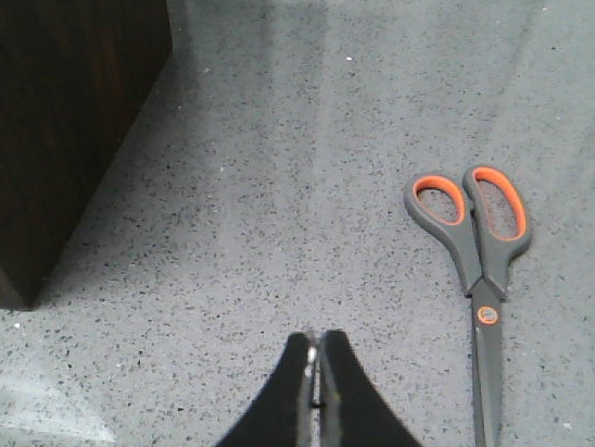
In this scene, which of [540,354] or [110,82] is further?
[110,82]

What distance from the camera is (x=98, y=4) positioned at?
0.308m

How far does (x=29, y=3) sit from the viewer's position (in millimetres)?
245

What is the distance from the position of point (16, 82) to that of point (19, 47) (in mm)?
15

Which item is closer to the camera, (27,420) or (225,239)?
(27,420)

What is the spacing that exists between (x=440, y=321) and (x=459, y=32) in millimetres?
313

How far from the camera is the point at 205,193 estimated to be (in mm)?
346

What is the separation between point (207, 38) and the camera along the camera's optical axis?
46.2 centimetres

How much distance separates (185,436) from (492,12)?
1.547 feet

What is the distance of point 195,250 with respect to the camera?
316mm

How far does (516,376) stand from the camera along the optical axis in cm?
27.2

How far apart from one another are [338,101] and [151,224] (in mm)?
177

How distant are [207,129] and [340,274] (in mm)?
152

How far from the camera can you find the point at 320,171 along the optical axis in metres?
0.364

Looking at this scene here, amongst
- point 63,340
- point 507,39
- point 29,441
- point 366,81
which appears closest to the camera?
point 29,441

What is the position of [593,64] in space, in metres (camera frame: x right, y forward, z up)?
(0.263, 0.466, 0.141)

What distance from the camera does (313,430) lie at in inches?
3.79

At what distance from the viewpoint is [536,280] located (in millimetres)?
312

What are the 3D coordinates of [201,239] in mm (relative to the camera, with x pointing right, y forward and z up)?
(-57, 321, -10)

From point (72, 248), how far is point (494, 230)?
0.255 metres

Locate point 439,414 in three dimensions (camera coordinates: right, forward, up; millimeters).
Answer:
(69, 258, -93)

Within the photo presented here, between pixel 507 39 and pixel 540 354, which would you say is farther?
pixel 507 39

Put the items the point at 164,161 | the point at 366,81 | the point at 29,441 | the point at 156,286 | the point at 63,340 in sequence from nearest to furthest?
the point at 29,441
the point at 63,340
the point at 156,286
the point at 164,161
the point at 366,81
